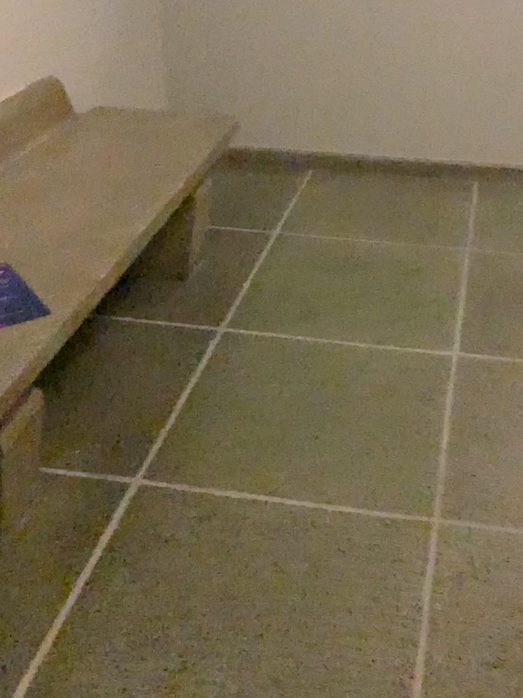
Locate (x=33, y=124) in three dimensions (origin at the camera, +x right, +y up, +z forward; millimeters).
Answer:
(-660, 652, 2758)

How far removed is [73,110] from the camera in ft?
9.86

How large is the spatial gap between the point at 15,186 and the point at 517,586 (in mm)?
1582

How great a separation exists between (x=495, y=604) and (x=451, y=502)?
302 mm

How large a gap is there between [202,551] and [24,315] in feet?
1.97

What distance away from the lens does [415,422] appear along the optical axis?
2.34 m

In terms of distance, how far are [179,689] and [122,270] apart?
1.05 metres

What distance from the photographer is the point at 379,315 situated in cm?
279

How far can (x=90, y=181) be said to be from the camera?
2512mm

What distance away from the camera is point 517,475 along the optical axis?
84.5 inches

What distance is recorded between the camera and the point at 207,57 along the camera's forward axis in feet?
12.4

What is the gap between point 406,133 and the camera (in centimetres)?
372

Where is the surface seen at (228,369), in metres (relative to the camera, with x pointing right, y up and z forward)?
(-0.09, -0.05, 2.56)

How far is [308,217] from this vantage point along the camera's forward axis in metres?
3.42

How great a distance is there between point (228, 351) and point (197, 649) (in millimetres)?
1025

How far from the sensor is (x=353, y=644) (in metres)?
1.76

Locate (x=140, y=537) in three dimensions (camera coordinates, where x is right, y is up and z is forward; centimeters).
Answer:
(-25, -39, 202)
